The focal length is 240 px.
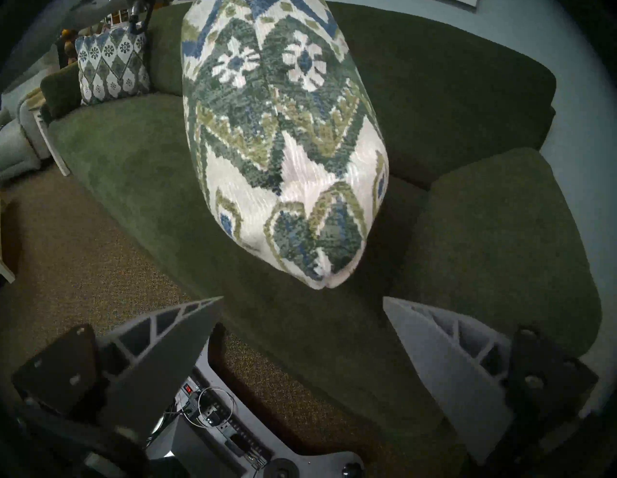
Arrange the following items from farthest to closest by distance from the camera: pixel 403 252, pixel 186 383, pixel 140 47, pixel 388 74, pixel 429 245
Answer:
pixel 140 47, pixel 186 383, pixel 388 74, pixel 403 252, pixel 429 245

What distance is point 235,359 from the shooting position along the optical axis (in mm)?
815

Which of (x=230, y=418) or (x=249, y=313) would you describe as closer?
(x=249, y=313)

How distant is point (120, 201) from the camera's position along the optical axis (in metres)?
0.58

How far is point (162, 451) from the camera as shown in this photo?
0.47 m

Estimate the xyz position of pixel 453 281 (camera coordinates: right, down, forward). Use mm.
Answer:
(187, 55, 289)

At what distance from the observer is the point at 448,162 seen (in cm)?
58.9

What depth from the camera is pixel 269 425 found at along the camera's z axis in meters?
0.69

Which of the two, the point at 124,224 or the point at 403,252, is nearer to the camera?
the point at 403,252

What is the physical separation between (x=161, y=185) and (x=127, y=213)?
0.12m

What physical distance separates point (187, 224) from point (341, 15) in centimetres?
73.5

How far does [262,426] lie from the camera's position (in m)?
0.62

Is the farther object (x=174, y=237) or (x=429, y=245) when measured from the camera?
(x=174, y=237)

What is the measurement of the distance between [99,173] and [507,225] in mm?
1027

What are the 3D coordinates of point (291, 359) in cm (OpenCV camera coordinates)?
(-3.1, 22.2, 42.1)

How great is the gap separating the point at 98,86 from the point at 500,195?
5.240 ft

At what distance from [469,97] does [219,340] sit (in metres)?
1.10

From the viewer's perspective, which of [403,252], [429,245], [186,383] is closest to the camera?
[429,245]

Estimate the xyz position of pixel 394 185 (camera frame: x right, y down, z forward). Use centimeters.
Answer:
(24.7, -15.2, 66.1)

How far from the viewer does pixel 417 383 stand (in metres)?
0.34

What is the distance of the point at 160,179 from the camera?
1.956 ft

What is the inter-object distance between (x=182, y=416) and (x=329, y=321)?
1.808 ft

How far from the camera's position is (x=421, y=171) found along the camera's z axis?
64.5 centimetres
